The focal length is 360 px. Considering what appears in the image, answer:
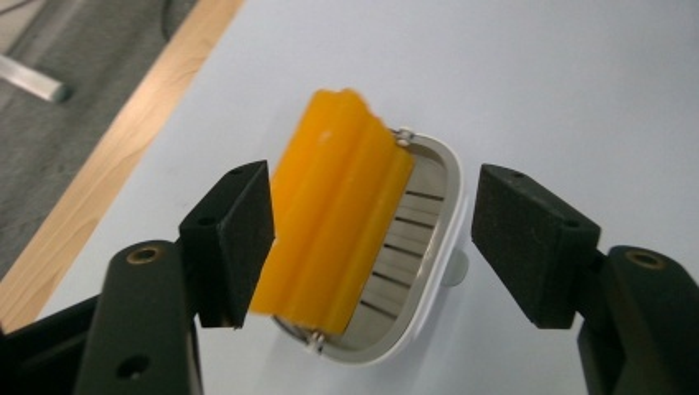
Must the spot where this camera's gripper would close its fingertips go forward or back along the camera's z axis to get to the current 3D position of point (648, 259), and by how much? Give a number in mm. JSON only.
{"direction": "back", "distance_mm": 37}

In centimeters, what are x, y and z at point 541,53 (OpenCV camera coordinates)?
(14.1, -10.7, 26.2)

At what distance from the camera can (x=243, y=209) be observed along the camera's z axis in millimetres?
87

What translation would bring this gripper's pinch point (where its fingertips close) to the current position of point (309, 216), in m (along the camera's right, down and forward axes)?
(-0.024, 0.014, 0.065)

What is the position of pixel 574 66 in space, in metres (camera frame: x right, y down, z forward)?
(0.162, -0.095, 0.256)

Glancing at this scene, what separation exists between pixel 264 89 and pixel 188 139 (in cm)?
7.1

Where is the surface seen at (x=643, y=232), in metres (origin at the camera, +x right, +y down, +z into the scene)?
(0.181, 0.022, 0.218)

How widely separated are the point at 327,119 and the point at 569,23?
0.218m

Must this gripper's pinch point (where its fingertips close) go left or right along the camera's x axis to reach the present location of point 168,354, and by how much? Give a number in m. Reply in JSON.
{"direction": "left", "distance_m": 0.031}

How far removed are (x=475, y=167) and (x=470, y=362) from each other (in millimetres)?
124

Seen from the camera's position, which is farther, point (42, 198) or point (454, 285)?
point (42, 198)

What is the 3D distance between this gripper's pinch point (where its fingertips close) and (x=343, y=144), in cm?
7.4

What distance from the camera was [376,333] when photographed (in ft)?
0.603

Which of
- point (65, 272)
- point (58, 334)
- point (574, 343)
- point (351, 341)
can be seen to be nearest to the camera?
point (58, 334)

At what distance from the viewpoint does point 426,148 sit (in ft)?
0.652

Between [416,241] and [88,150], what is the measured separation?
1.234 meters

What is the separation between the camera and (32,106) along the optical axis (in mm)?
1168

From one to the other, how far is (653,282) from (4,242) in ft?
4.721

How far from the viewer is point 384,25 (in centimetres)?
28.6

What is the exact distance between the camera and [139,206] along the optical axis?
0.267 metres

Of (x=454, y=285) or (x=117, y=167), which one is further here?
(x=117, y=167)

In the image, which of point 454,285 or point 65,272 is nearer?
point 454,285

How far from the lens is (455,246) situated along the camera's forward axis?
229mm

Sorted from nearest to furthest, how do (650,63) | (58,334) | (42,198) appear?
(58,334)
(650,63)
(42,198)

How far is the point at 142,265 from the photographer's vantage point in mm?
70

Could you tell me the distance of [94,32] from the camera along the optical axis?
4.029 ft

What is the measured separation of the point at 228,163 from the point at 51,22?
4.993 feet
